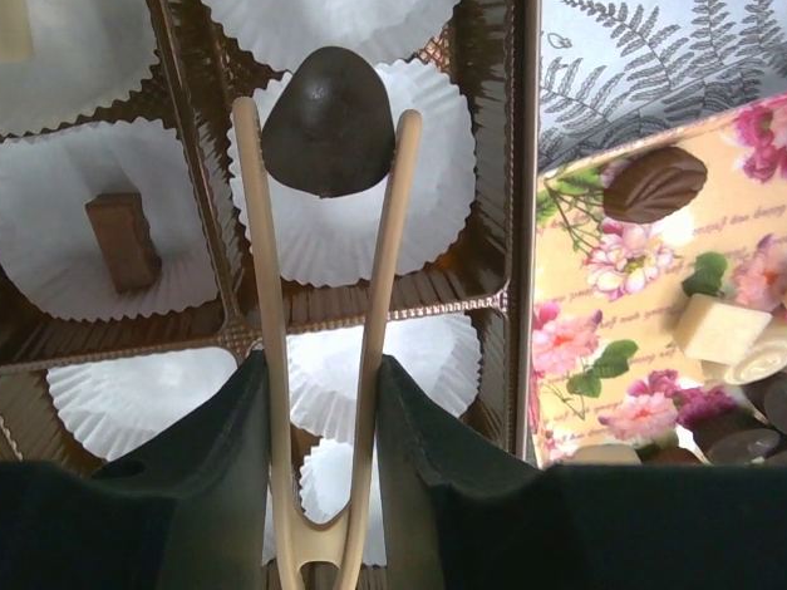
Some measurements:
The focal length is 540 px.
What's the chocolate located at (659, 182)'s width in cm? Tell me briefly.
Close to 2.4cm.
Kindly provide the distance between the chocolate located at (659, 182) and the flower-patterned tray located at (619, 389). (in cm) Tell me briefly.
Straight line: 10.7cm.
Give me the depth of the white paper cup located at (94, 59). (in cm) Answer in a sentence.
It's roughly 18.2cm from the lens.
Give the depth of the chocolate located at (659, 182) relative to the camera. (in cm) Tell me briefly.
20.1cm.
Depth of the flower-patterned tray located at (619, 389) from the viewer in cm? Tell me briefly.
Around 26.0cm.
